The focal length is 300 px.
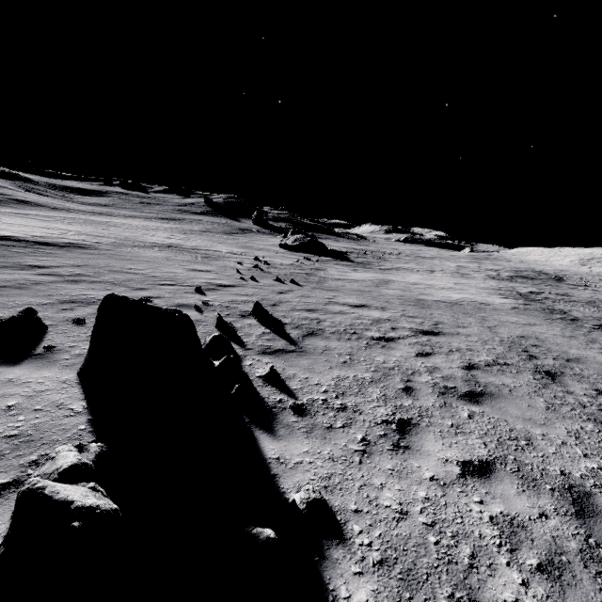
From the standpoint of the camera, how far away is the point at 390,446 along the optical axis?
13.8 feet

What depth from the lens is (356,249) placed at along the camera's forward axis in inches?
1875

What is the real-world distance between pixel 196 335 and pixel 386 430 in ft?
11.4

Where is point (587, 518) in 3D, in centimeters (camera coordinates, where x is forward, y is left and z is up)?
(347, -330, -251)

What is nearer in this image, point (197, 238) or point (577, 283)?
point (197, 238)

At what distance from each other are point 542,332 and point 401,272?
53.7 feet

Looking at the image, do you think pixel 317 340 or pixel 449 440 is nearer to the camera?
pixel 449 440

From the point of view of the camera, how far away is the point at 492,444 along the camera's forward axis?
15.1 feet

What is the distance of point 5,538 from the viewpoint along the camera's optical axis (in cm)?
218

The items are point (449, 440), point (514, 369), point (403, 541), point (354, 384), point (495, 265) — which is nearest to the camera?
point (403, 541)

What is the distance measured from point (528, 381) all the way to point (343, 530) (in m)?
6.63

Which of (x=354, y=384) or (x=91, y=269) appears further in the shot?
(x=91, y=269)

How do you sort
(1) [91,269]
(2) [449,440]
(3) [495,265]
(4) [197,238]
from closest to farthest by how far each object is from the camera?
(2) [449,440] → (1) [91,269] → (4) [197,238] → (3) [495,265]

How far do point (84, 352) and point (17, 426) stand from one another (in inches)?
84.5

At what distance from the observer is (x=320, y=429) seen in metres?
4.36

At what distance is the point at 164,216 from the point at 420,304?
56.6 m

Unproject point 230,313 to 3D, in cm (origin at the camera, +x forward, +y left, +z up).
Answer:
(904, 210, -38)

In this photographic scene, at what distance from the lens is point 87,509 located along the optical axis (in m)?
2.22

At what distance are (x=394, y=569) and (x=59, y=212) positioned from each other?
5139cm

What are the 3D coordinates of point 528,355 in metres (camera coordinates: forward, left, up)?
(9.17, -6.92, -1.65)

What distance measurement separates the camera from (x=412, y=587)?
2.50m

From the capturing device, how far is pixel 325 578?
2467mm

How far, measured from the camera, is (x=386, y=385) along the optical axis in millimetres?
6031
